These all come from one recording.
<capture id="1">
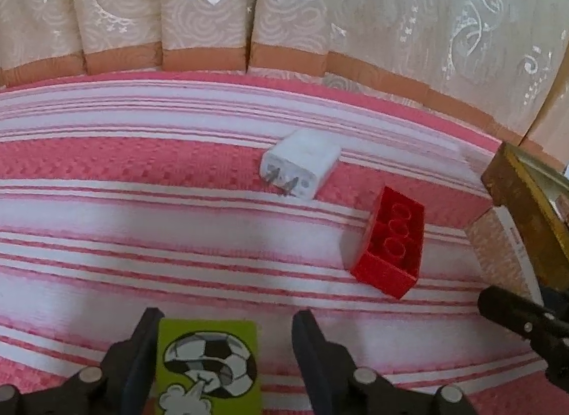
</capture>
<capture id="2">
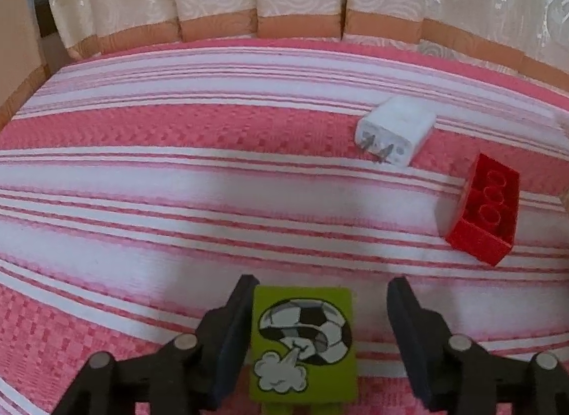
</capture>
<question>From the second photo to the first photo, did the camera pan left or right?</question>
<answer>right</answer>
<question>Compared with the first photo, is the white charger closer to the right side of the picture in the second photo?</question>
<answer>yes</answer>
